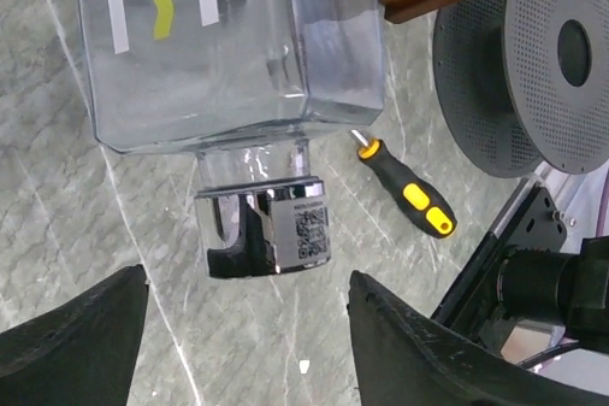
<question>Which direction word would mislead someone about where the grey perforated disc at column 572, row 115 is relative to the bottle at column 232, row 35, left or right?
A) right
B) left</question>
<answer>B) left</answer>
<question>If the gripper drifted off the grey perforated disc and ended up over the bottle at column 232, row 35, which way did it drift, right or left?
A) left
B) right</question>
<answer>A) left</answer>
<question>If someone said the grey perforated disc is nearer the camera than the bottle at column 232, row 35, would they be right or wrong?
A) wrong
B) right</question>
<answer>A) wrong</answer>
